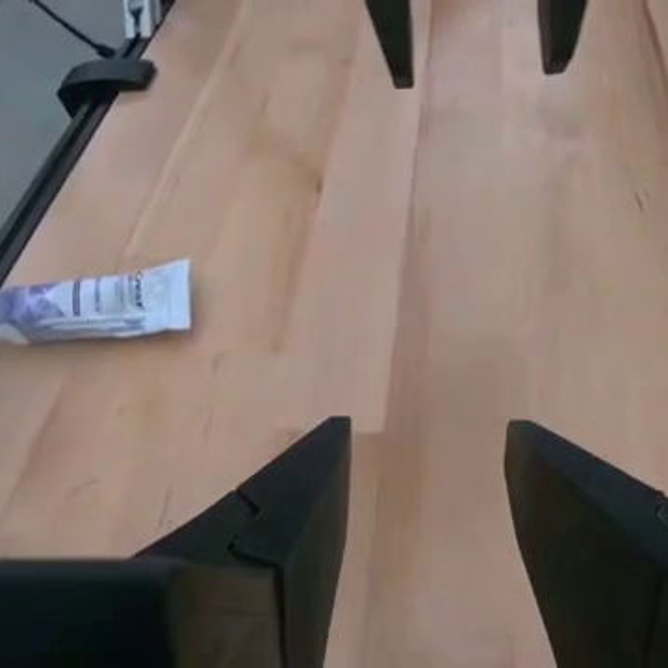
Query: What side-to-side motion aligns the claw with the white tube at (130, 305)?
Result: 11.8 cm to the left.
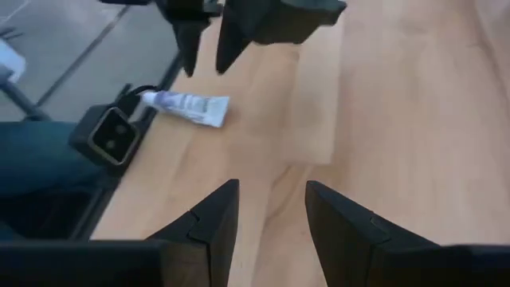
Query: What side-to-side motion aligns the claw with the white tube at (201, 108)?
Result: 6.4 cm to the left.
